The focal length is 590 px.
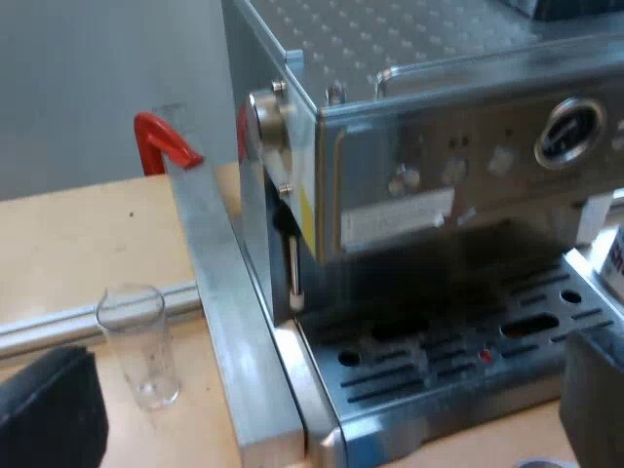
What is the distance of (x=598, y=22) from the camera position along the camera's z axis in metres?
0.362

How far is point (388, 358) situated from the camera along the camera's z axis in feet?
1.642

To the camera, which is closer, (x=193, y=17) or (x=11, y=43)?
(x=11, y=43)

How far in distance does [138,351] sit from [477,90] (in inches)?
12.75

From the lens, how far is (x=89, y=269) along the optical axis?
663 millimetres

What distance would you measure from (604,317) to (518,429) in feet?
0.419

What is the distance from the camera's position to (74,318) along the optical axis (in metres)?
0.575

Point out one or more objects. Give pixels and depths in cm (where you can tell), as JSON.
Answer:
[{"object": "red clamp", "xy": [161, 141], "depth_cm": 74.3}, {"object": "metal beam", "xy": [229, 302], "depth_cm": 55.8}, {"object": "clear measuring glass", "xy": [141, 346]}, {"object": "espresso machine", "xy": [439, 175], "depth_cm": 33.0}]

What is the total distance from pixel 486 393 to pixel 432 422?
5.1cm

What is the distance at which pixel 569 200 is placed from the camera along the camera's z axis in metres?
0.381

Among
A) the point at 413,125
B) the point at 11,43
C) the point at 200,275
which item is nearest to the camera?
the point at 413,125

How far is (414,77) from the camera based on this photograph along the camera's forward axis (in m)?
0.304

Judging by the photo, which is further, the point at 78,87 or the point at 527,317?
the point at 78,87

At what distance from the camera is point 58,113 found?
792mm

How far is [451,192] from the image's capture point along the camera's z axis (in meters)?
0.342

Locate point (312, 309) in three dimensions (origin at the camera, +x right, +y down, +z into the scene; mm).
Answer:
(-7, 55, 536)

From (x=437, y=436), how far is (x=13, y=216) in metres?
0.564

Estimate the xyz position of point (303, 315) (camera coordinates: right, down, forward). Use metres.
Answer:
(-0.015, 0.061, 0.535)
